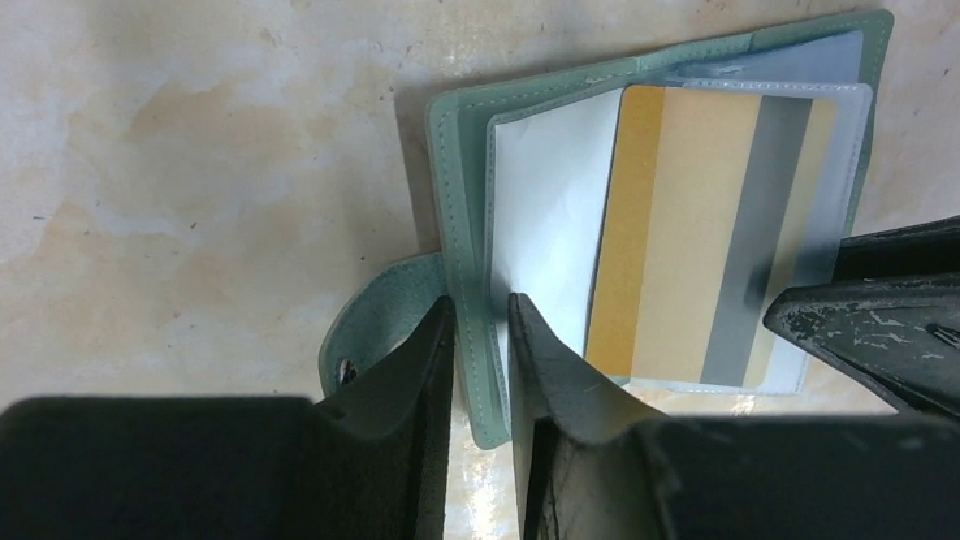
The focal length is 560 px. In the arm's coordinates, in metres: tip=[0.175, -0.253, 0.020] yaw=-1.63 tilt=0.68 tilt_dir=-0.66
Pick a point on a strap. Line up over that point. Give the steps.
Strap: pixel (384, 311)
Spot straight below the gripper: (478, 301)
Error right in the picture ~ -0.024 m
Error up in the picture ~ 0.000 m
Picture right, in the arm's axes = (cos(yaw), sin(yaw)) = (cos(-1.63), sin(-1.63)) = (-0.059, -0.998)
Picture up, in the arm's axes = (-sin(yaw), cos(yaw)) = (0.998, -0.059)
Move = error right * picture right + error up * picture up = -0.024 * (-0.059, -0.998) + 0.000 * (0.998, -0.059) = (0.001, 0.024) m
New position = tip + move = (0.175, -0.253) + (0.001, 0.024) = (0.176, -0.229) m
Length of the move = sqrt(0.001**2 + 0.024**2) = 0.024 m
Lined up already (within 0.02 m)? 0.024 >= 0.02, so no
